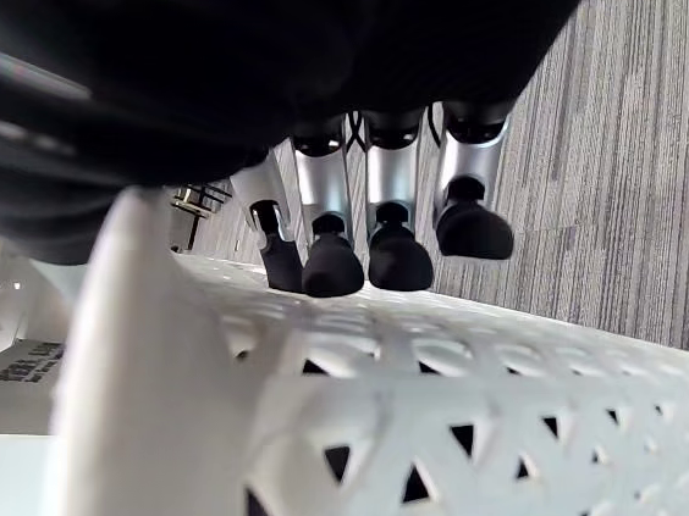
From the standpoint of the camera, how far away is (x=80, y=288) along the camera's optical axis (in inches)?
2.73

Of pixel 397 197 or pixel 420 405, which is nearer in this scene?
pixel 420 405

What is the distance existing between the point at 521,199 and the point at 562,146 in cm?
11.2

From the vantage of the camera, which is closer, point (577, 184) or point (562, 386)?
point (562, 386)

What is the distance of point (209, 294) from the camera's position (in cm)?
6.1

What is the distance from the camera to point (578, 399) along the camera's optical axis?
3.12 inches

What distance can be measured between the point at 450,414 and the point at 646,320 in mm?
659

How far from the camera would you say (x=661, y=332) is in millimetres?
554

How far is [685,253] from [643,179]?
0.133m

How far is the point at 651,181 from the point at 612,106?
0.162m

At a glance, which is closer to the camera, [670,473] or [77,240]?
[77,240]

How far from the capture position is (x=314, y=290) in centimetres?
11.1

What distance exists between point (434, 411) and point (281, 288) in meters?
0.081

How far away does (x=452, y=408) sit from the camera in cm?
6.3

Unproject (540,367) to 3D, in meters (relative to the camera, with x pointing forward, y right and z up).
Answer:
(0.078, 0.039, -0.022)

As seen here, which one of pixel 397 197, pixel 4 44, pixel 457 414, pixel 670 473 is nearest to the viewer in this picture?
pixel 4 44

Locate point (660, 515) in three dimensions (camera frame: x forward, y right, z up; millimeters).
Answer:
(91, 76, -62)

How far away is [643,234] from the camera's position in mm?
609

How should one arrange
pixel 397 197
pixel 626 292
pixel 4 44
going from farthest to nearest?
pixel 626 292 > pixel 397 197 > pixel 4 44

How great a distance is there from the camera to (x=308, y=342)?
60 mm

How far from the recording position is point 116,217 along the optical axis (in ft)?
0.173

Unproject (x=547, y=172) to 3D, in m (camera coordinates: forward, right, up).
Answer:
(0.772, 0.383, 0.160)

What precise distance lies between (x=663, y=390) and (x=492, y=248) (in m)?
0.053
